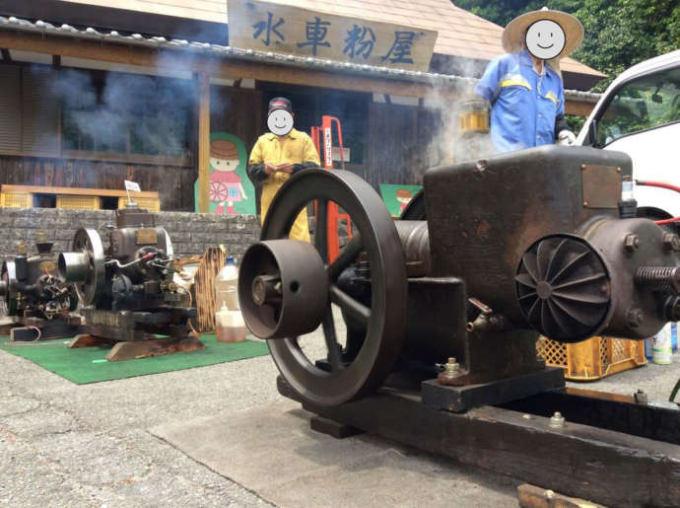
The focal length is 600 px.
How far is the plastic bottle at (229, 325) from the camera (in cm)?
478.9
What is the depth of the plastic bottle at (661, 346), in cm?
378.9
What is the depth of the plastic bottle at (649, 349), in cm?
386.5
